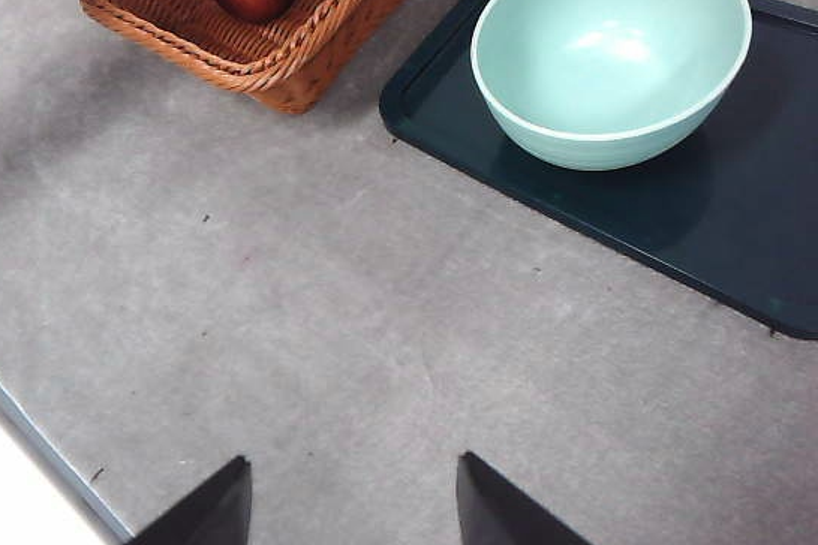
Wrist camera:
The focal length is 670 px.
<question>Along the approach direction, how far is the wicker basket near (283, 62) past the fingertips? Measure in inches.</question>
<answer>10.9 in.</answer>
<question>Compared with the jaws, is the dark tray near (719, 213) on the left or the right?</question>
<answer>Right.</answer>
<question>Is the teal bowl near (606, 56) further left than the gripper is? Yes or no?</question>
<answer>No.</answer>
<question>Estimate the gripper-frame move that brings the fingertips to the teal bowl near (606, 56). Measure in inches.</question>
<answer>5.4 in to the right, 2.8 in up, 11.2 in forward.</answer>
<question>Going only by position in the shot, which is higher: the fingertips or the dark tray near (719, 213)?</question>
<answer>The dark tray near (719, 213).</answer>
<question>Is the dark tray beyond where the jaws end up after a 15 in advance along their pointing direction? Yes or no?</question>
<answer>No.</answer>
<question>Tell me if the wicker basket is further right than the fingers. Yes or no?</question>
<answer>No.</answer>
